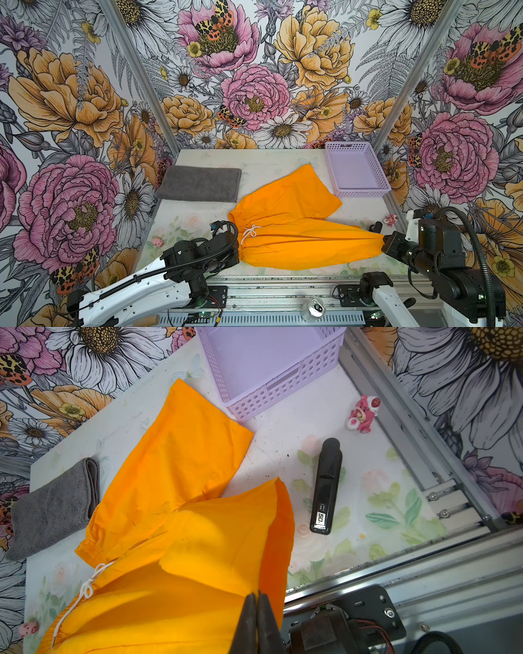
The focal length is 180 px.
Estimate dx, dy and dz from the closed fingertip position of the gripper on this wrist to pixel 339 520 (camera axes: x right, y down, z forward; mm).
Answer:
(152, -14, 237)

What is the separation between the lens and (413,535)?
294 millimetres

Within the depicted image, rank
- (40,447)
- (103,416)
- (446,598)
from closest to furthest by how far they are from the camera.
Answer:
(446,598) → (103,416) → (40,447)

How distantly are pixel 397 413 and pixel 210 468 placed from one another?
1.301 feet

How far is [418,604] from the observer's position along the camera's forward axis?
27.7 cm

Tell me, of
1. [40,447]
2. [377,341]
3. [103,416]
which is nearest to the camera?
[377,341]

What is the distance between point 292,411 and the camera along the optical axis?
40.1 centimetres

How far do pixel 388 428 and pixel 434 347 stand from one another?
122mm

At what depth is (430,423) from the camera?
34.3 cm

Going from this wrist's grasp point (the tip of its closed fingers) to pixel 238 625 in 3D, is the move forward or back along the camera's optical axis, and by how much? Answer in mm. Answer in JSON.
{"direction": "back", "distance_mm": 23}

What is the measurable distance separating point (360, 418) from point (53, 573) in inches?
36.08

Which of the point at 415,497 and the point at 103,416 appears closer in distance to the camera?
the point at 415,497

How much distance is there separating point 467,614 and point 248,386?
1.826ft

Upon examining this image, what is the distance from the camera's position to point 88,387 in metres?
0.587

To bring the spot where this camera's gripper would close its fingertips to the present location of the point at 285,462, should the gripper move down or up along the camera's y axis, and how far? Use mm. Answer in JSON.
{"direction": "up", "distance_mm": 123}

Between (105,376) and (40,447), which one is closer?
(105,376)

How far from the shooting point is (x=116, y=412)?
2.005 ft

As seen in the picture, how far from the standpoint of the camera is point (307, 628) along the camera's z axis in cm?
20.0

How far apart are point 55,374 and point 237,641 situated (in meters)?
0.838

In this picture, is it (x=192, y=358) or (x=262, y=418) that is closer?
(x=262, y=418)

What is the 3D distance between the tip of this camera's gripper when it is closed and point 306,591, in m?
0.156

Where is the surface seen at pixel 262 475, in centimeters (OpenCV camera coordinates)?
(1.3, -5.0, 39.9)

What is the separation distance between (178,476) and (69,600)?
0.480 meters

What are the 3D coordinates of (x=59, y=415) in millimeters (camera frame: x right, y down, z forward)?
(-678, -272, 631)

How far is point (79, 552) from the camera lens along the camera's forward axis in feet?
1.619

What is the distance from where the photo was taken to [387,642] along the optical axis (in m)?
0.272

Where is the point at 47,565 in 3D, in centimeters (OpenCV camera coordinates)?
(-67.0, 19.7, 58.5)
